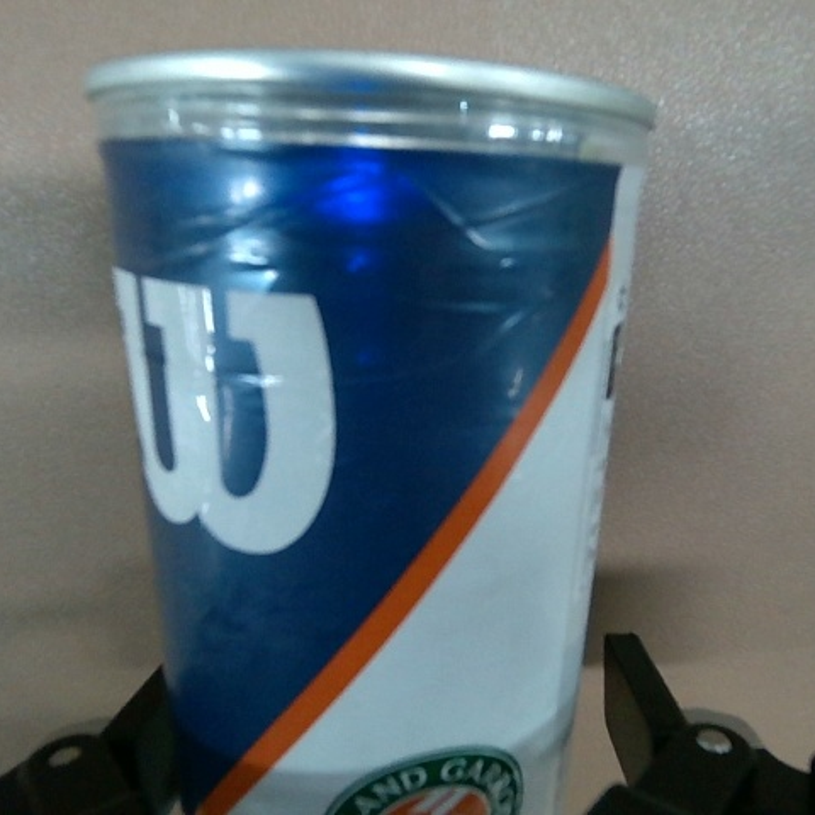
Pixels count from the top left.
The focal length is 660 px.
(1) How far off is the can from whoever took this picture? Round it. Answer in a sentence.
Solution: I'd say 7 cm.
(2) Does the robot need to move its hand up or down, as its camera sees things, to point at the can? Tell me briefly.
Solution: Needs to go up.
